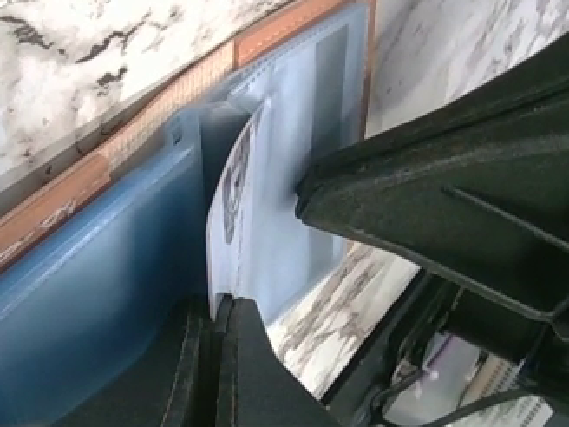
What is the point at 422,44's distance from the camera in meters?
0.25

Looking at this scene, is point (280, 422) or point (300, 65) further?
point (300, 65)

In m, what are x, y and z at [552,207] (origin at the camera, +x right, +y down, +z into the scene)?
(0.072, -0.002, 0.187)

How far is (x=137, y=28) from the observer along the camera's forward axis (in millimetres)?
119

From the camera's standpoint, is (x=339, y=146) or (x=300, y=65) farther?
(x=339, y=146)

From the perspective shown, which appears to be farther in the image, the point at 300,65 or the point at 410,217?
the point at 410,217

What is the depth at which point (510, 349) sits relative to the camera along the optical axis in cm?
46.3

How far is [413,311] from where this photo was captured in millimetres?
440

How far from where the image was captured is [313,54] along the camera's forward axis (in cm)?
16.8

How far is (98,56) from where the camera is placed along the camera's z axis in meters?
0.11

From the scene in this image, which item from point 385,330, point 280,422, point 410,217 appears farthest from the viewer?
point 385,330

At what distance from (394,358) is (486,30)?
0.21m

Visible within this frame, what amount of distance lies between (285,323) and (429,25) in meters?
0.12

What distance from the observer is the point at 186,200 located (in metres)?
0.14

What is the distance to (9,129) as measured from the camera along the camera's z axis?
0.10 metres

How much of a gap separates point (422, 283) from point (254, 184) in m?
0.30

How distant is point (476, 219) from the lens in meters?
0.19

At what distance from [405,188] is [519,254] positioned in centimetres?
4.5

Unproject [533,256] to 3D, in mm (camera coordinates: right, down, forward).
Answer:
(71, 12, 198)

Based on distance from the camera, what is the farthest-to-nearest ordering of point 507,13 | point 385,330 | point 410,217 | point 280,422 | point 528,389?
point 528,389, point 385,330, point 507,13, point 410,217, point 280,422

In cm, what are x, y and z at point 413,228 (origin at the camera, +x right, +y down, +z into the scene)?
(3.5, 0.4, 18.8)

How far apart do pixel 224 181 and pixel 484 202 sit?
0.260 feet

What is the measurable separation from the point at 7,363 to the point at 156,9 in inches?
2.59
